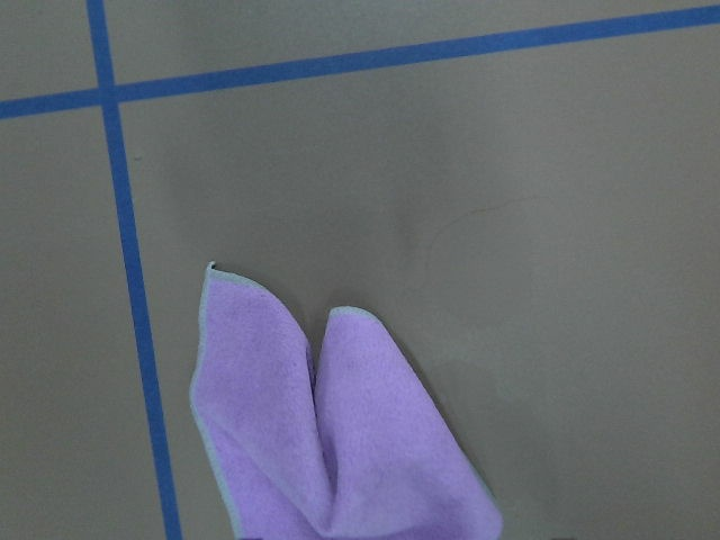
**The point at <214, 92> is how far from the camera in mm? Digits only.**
299

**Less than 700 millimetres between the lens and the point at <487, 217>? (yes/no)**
yes

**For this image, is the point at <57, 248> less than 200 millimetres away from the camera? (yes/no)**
no

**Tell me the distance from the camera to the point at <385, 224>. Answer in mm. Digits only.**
303

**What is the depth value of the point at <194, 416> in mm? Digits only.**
311

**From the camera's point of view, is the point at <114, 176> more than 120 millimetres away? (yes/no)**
yes

